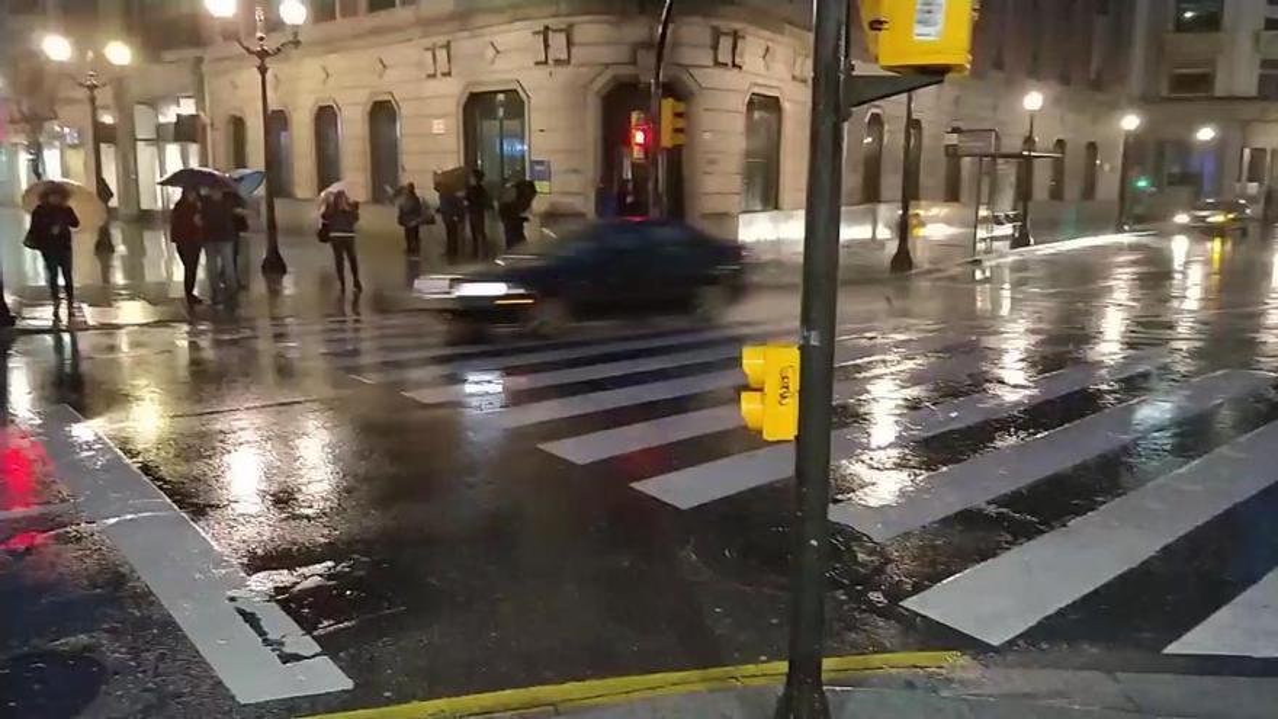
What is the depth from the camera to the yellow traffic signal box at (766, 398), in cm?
413.7
